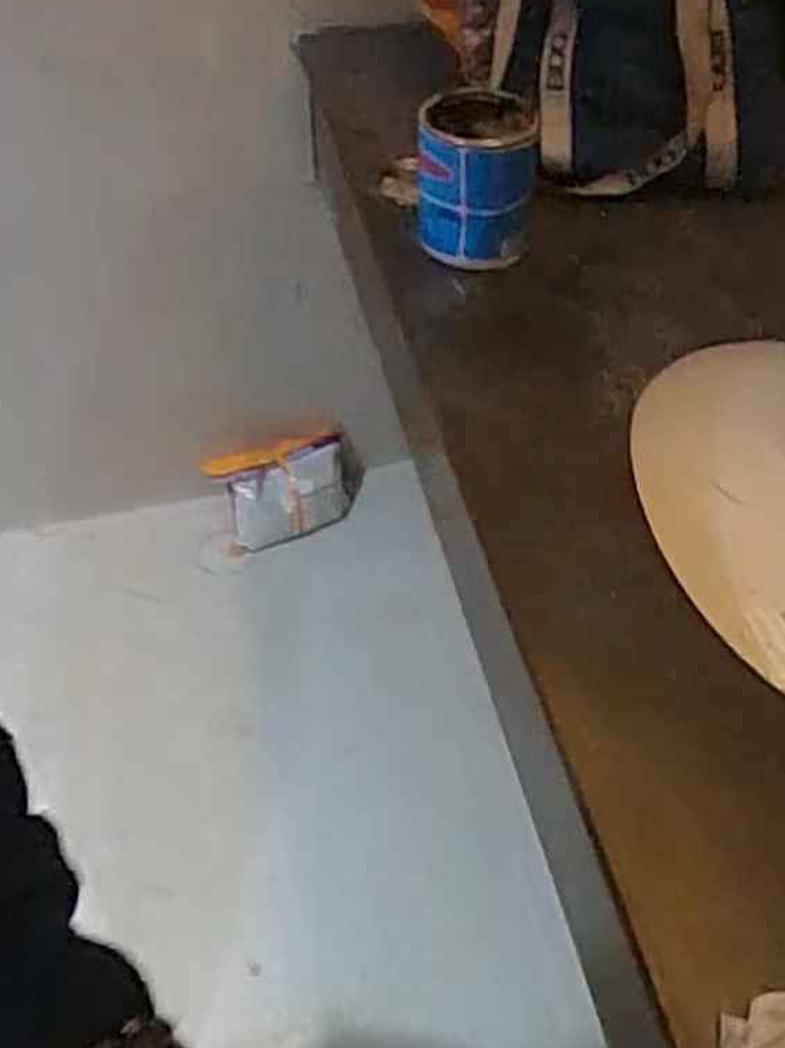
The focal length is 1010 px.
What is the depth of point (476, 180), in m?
0.87
